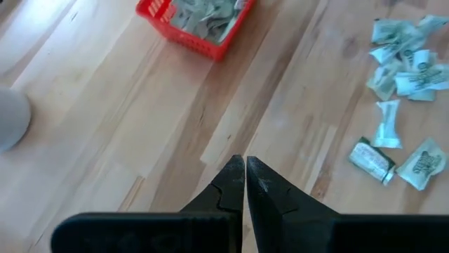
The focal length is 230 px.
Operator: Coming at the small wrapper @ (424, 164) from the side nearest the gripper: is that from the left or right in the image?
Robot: Left.
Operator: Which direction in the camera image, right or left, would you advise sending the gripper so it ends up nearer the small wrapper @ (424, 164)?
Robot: Right.
